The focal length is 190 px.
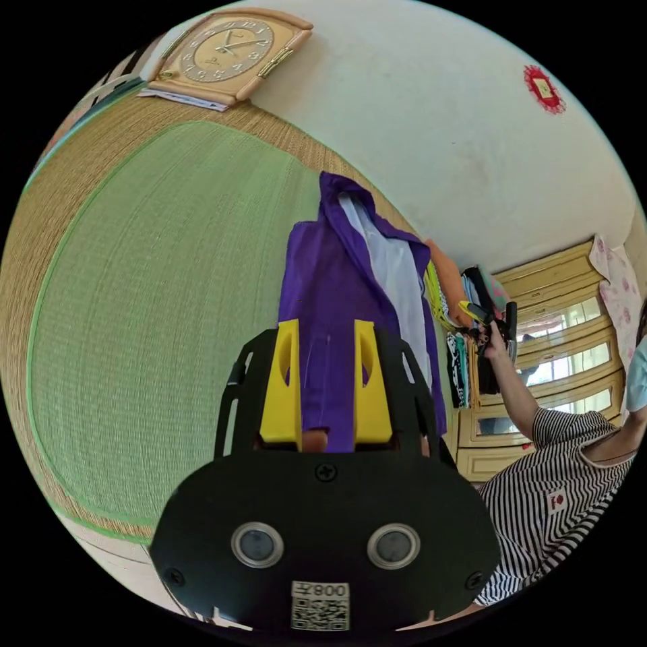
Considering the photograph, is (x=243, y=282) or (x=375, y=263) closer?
(x=243, y=282)

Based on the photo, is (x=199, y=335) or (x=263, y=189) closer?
(x=199, y=335)

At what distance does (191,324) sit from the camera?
0.18 meters

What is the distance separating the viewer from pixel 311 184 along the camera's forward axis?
0.36 m

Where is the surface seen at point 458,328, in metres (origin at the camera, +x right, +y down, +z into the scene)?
(0.642, -0.008, 0.792)

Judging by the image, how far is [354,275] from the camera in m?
0.37

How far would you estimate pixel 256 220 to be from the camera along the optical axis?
25.6 cm

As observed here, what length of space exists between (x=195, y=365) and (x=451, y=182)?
38.57 inches

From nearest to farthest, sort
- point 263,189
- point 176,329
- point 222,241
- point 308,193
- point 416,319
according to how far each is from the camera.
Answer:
1. point 176,329
2. point 222,241
3. point 263,189
4. point 308,193
5. point 416,319

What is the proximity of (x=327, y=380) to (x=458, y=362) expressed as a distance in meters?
0.74

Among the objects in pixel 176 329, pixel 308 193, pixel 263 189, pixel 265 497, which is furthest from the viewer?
pixel 308 193

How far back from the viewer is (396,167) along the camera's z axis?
514mm

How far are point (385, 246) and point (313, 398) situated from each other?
43.1cm

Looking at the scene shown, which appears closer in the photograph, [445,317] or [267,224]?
[267,224]

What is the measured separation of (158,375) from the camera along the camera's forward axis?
0.14 metres

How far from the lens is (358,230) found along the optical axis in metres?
0.40

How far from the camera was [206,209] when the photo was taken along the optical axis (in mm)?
205

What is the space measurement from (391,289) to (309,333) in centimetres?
27.6

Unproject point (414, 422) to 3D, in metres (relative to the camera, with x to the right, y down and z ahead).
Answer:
(0.034, 0.036, 0.065)

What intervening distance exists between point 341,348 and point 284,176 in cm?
36.3

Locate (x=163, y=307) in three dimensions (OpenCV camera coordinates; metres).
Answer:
(-0.176, -0.024, 0.159)

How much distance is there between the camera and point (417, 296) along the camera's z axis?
1.635ft

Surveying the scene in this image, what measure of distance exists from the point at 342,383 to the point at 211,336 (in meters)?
0.19
